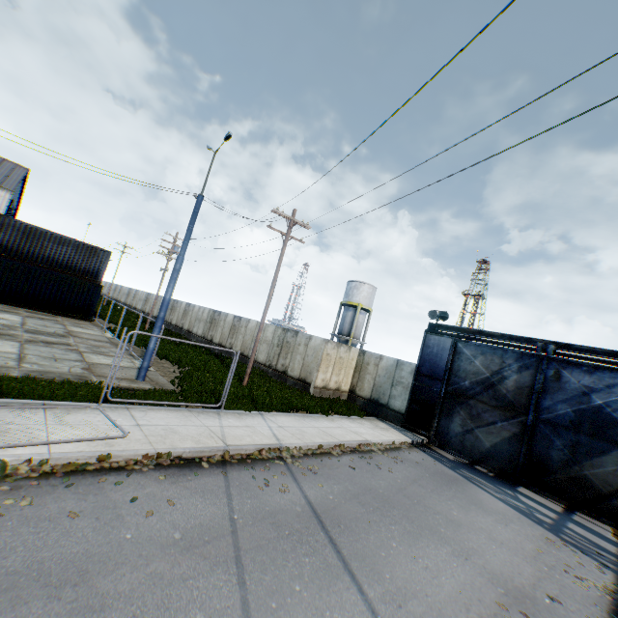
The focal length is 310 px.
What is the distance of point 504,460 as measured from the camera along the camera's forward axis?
13.7 metres

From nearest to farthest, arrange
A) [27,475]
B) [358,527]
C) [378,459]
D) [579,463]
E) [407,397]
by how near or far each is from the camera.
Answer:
[27,475] → [358,527] → [378,459] → [579,463] → [407,397]

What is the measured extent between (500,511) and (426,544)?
473cm

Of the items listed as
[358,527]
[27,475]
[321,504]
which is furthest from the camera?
[321,504]

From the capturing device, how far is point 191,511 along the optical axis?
5480 mm

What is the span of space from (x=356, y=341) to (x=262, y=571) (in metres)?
36.2

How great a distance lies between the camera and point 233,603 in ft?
12.9

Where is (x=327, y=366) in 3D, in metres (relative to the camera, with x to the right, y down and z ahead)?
(1.14, 3.47, 18.67)

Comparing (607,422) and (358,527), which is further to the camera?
(607,422)

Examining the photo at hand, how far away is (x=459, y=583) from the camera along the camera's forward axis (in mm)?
5562

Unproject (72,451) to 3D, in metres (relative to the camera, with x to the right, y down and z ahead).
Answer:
(-4.53, 2.73, 5.93)

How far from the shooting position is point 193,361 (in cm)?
1875

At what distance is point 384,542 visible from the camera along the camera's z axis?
20.3 feet

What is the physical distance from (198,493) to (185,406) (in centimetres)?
533

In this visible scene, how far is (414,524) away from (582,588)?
350cm

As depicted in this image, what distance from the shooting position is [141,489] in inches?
225

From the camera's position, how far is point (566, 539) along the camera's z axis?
8836 millimetres

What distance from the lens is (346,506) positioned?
23.6ft

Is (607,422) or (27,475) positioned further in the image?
(607,422)

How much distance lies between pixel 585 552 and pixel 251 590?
9581mm

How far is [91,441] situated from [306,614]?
5273 millimetres

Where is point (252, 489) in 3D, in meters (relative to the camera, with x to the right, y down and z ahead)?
(-1.24, 3.96, 6.79)

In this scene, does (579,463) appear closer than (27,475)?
No
